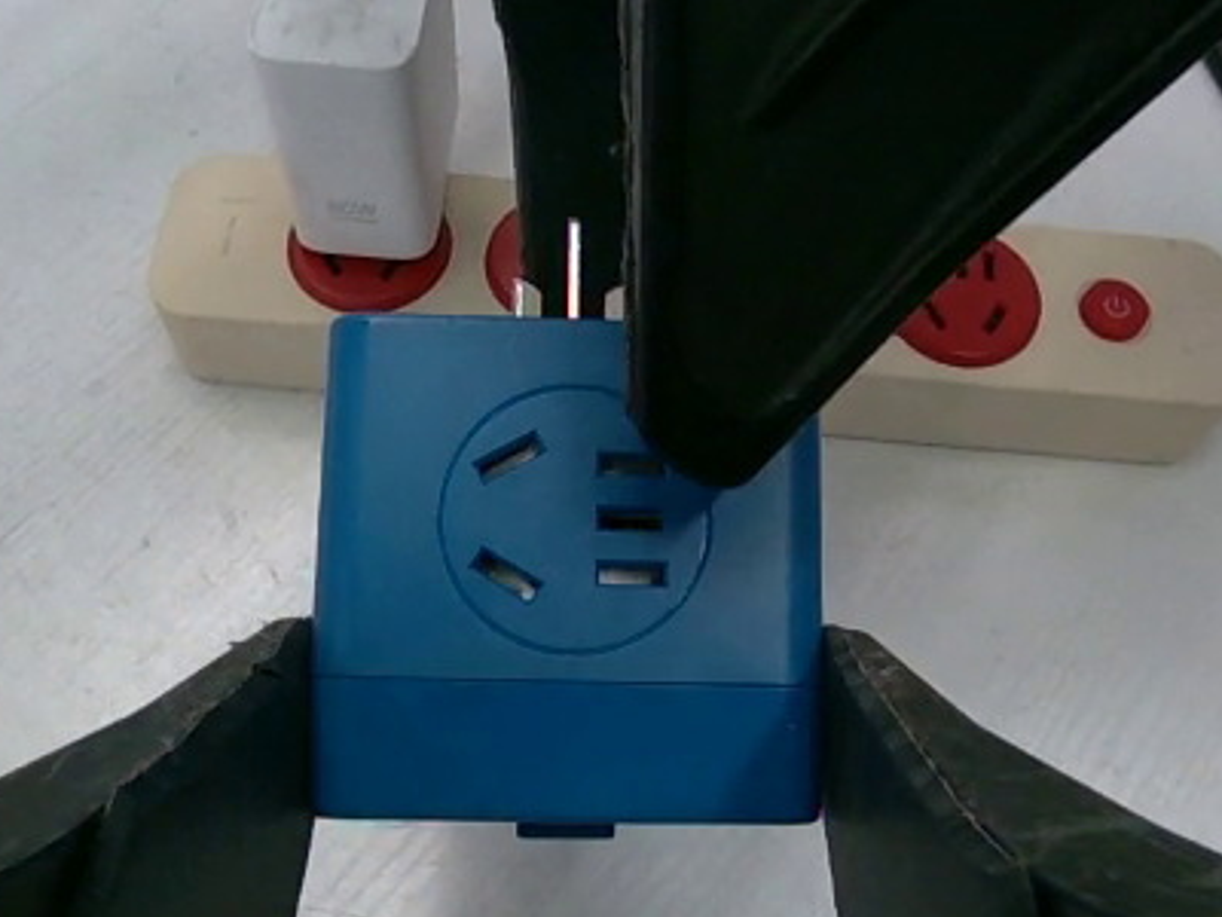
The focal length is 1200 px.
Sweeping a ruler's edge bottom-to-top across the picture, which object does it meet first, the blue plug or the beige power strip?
the blue plug
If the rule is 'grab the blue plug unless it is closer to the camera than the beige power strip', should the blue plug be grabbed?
no
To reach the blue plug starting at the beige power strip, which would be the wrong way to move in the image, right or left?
right
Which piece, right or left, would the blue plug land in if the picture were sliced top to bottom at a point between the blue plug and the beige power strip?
left
